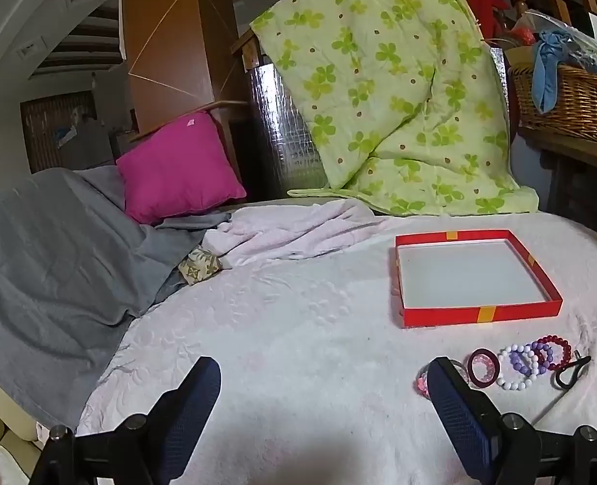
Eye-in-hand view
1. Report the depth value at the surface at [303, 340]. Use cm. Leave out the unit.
43.1
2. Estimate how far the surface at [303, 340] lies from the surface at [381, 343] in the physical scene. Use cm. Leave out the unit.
11.8
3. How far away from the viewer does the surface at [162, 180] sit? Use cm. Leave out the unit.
85.1
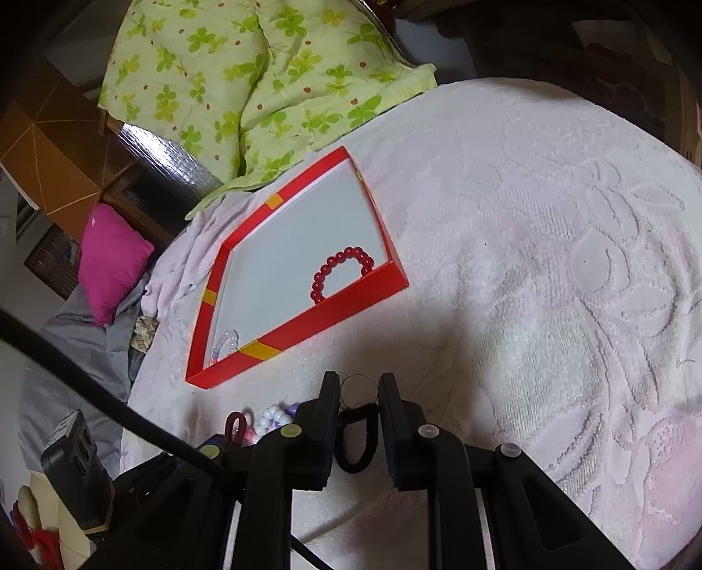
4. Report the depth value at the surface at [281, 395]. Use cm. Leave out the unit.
20.9
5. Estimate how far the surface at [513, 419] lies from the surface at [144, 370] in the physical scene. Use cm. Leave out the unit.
76.0
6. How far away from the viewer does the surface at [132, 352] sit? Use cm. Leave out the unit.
59.6
